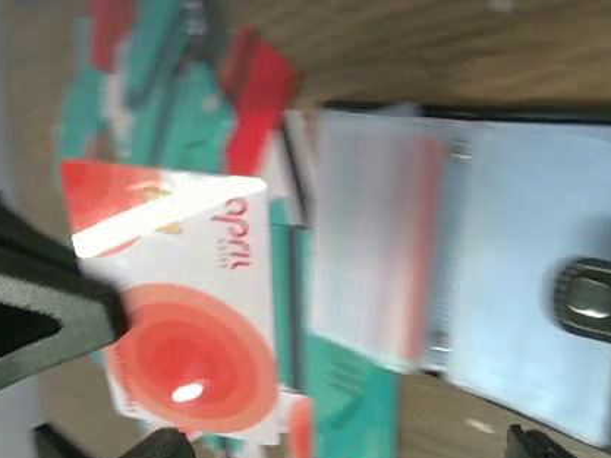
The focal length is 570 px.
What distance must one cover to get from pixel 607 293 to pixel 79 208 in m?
0.138

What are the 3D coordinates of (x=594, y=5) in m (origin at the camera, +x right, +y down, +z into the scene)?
(0.085, -0.066, 0.166)

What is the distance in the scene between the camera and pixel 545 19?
0.585ft

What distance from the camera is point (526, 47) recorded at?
18.4 centimetres

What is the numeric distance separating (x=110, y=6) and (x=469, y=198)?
33.9 centimetres

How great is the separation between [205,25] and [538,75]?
20.9cm

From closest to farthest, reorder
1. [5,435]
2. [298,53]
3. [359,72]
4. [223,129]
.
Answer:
[359,72], [298,53], [223,129], [5,435]

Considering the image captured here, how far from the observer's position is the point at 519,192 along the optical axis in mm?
181

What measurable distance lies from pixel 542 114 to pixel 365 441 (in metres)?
0.162

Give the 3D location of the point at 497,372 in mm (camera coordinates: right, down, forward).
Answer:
(67, 50, 192)

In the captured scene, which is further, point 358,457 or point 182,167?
point 182,167

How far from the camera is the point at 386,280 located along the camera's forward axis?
0.216 meters

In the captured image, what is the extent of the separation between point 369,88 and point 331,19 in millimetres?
39

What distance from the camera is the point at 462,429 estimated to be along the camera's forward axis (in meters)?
0.216

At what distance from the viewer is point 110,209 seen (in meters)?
0.144

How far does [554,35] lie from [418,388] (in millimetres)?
142

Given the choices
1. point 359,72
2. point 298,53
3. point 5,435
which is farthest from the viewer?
point 5,435

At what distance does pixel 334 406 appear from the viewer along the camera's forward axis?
273 mm

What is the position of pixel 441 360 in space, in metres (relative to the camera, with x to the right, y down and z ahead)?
(0.052, 0.050, 0.212)

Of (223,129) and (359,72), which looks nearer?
(359,72)

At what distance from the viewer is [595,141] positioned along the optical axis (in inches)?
6.34

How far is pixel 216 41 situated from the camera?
12.80 inches

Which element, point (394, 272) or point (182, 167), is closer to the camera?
point (394, 272)
